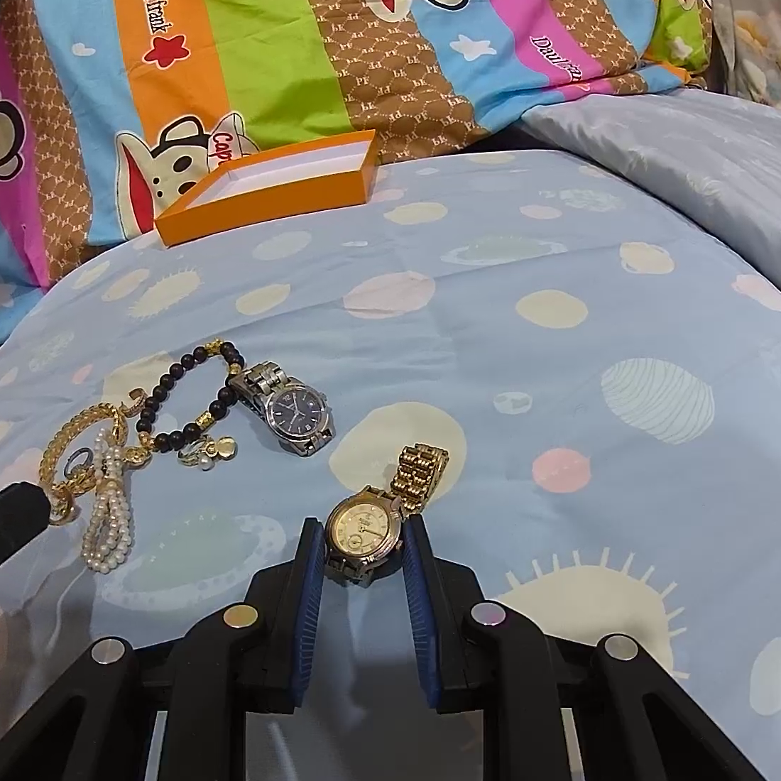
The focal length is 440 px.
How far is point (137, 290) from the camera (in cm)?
32.4
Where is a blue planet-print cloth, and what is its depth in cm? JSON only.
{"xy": [671, 467], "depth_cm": 12.3}
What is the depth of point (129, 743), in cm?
5.1
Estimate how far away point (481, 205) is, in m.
0.289
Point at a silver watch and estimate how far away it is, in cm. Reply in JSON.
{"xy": [292, 406], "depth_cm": 16.5}
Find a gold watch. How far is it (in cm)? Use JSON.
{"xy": [363, 528], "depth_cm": 12.1}
